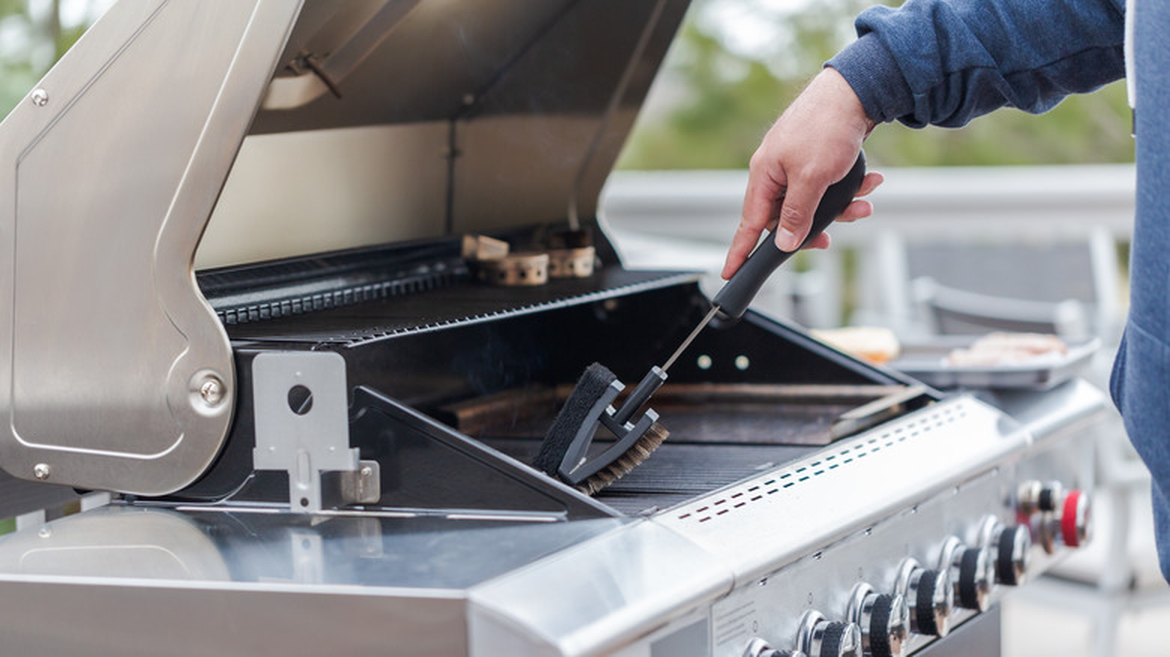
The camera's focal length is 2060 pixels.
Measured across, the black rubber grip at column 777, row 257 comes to 0.03 m.
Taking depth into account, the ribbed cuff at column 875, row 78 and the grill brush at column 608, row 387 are 0.38 m apart.
